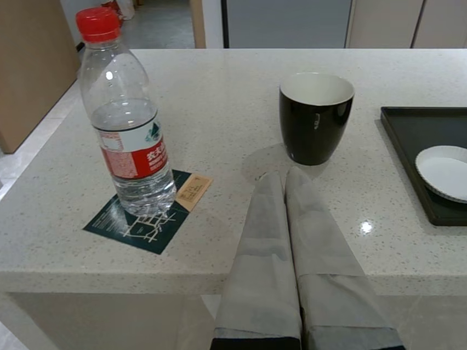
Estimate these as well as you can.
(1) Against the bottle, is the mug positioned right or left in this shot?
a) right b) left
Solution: a) right
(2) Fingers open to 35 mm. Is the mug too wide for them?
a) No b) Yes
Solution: b) Yes
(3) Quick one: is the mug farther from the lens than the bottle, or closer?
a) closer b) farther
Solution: b) farther
